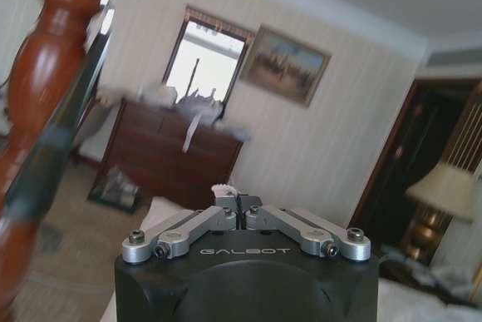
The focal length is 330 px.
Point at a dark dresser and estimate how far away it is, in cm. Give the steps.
Position in the image: (145, 147)
Edges: (110, 139), (230, 174)
Apparent span = √((230 - 110)² + (174 - 139)²) = 125 px
Actual span ≈ 113.9 cm
Distance = focal length × actual span / apparent span = 330 × 113.9 / 125 = 300.7 cm
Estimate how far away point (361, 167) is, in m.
3.655
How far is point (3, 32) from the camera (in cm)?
324.6
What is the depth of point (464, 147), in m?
2.573
